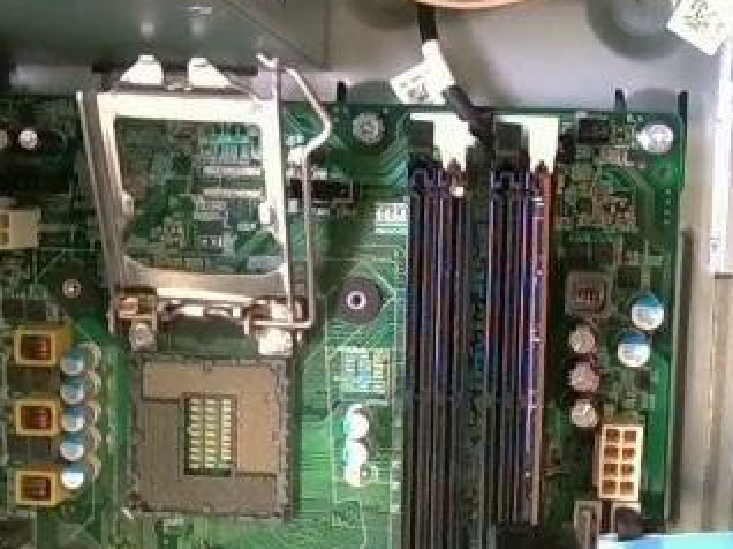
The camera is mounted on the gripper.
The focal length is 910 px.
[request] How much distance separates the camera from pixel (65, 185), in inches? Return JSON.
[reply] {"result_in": 9.6}
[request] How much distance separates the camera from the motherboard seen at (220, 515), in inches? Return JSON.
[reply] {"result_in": 9.6}
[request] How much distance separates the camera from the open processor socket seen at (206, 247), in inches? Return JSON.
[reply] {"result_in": 9.5}
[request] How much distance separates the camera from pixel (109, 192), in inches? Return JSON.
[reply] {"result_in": 8.9}
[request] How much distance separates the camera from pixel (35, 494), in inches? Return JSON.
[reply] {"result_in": 9.8}
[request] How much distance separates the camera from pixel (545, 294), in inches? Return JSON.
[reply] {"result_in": 8.2}
